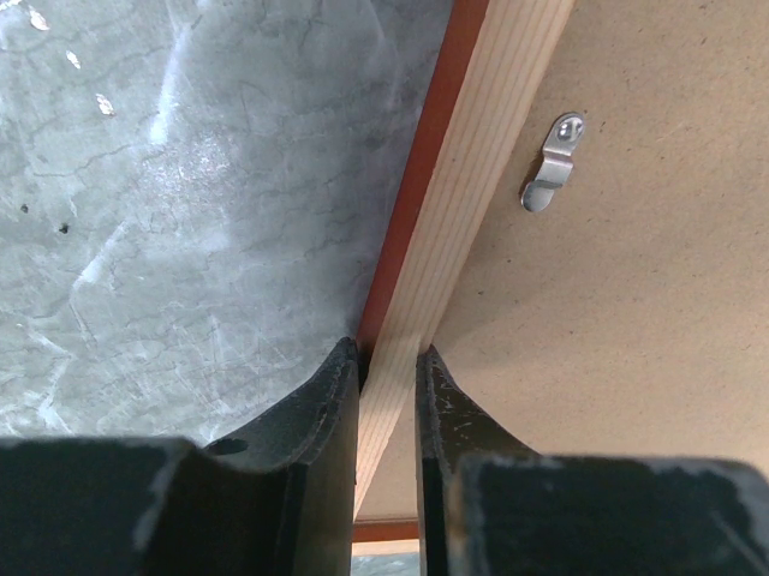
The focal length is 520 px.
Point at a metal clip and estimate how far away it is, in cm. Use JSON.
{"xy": [570, 126], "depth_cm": 10.8}
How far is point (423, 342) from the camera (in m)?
0.132
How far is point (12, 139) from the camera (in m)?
0.100
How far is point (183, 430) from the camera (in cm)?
17.1
